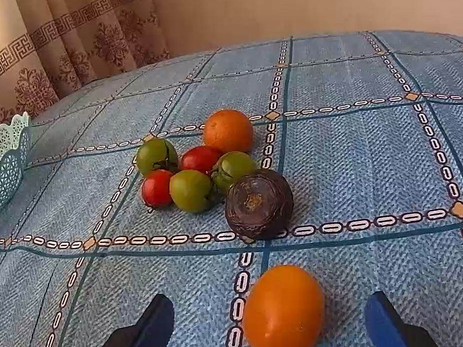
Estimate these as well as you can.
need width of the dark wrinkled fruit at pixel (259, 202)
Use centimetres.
3.8 cm.
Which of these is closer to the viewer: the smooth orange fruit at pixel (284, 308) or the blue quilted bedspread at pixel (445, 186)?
The smooth orange fruit.
